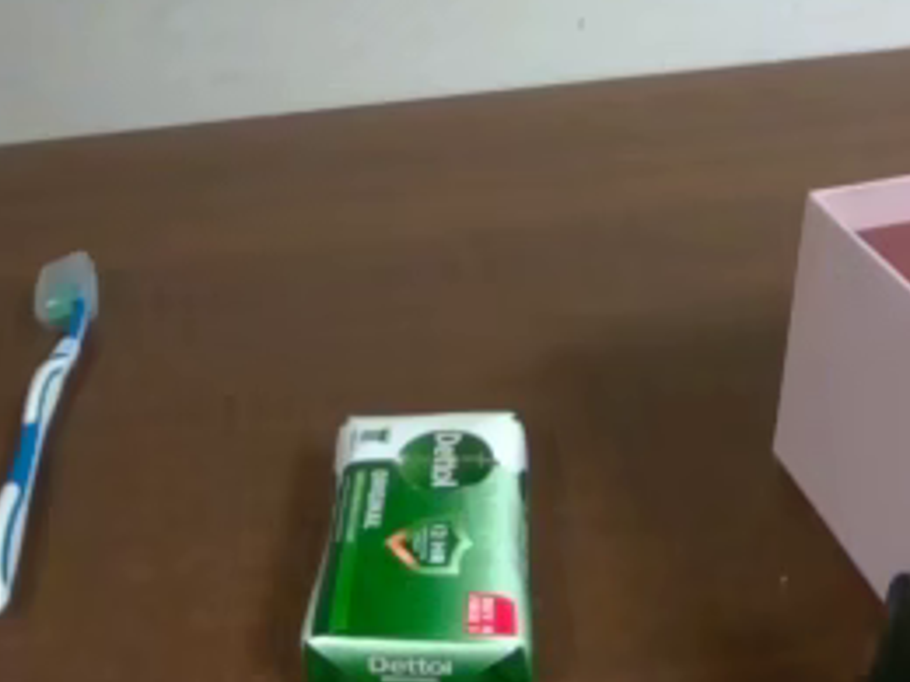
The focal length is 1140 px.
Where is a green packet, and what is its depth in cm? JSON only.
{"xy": [418, 620], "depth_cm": 27.9}
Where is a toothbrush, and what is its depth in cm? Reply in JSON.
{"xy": [68, 274], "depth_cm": 47.4}
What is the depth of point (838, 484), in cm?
31.7
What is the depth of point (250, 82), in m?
0.618
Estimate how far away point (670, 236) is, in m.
0.475
